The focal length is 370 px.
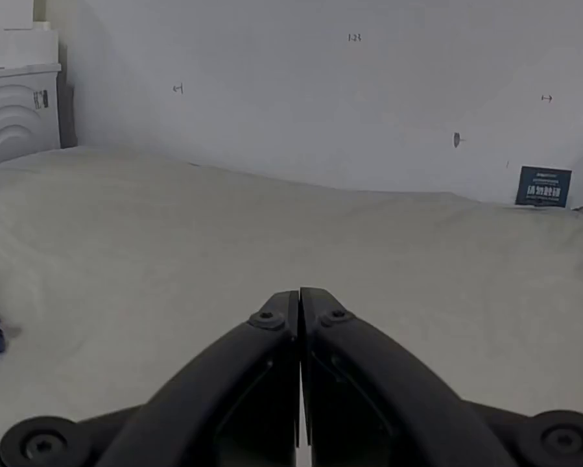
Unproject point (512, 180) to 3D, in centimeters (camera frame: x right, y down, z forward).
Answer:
(68.2, -12.9, 100.1)

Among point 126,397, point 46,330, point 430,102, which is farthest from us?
point 430,102

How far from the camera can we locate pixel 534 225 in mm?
834

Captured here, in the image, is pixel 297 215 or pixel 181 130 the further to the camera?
pixel 181 130

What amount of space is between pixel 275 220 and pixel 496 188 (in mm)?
693

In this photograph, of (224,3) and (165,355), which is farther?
(224,3)

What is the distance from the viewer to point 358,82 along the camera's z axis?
102.6 cm

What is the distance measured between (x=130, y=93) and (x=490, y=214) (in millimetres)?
1361

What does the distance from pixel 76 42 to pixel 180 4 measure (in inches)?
24.59

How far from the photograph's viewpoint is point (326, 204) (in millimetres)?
976

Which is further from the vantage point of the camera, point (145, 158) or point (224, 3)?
point (145, 158)

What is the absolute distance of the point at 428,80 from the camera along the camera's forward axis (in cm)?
96.1

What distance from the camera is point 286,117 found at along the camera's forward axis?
1146mm

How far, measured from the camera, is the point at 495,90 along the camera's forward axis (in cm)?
90.8

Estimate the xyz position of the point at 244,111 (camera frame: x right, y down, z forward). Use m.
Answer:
(-0.163, -0.406, 1.186)

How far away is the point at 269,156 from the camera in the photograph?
121.9 centimetres

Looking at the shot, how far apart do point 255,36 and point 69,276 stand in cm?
90.7

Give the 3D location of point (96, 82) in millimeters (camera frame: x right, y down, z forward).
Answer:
(-862, -604, 1359)

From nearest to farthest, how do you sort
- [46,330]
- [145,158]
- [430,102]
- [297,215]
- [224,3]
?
1. [46,330]
2. [297,215]
3. [430,102]
4. [224,3]
5. [145,158]

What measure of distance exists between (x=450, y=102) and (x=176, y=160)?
947 mm

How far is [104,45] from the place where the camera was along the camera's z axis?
1273 mm

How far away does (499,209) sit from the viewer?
939 millimetres

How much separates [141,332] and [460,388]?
0.432 metres
